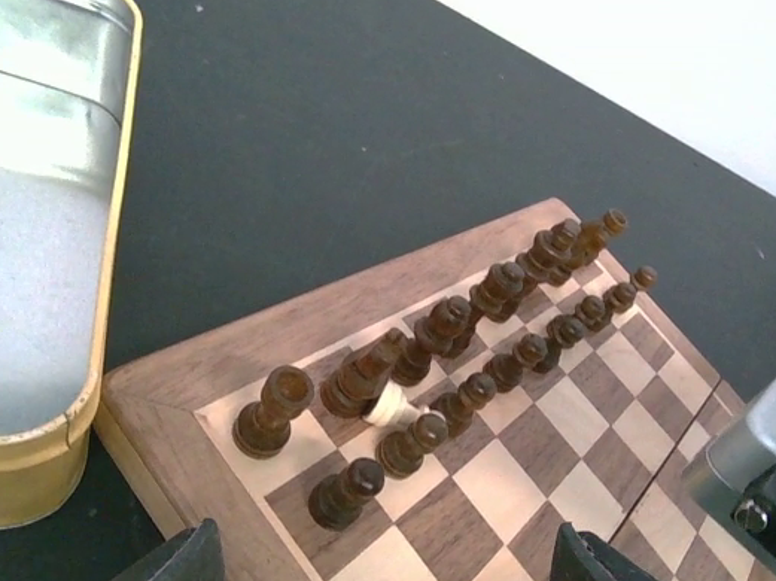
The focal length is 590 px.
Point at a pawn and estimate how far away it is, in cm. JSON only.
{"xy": [335, 501], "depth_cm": 16.6}
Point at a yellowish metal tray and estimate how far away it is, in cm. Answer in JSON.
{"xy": [21, 84], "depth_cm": 22.5}
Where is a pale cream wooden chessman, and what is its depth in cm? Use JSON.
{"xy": [392, 408], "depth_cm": 19.2}
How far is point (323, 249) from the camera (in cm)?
27.1
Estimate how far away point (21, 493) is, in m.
0.14
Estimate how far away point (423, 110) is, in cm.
38.2
